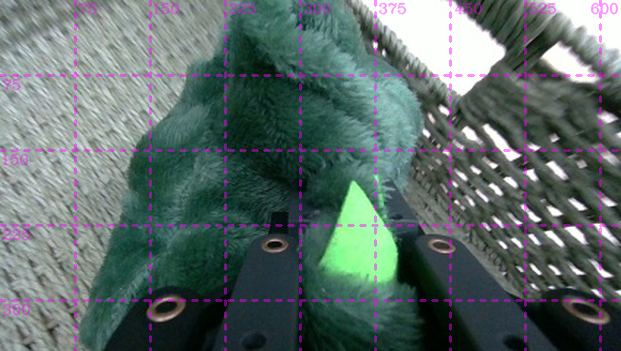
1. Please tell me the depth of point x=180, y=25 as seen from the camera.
20.6 cm
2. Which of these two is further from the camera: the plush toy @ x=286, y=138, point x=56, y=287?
point x=56, y=287
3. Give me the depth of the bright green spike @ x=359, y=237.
7.5 cm
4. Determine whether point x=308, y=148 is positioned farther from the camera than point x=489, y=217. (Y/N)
N
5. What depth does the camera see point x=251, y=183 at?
9.7 cm
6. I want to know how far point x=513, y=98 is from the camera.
10.4 cm
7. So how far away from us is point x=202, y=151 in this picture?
10.3 cm
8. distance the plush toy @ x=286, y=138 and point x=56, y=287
15.0 cm
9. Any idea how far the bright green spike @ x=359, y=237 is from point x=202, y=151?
5.9 cm
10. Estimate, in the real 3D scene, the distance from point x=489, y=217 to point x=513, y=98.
7.6 cm
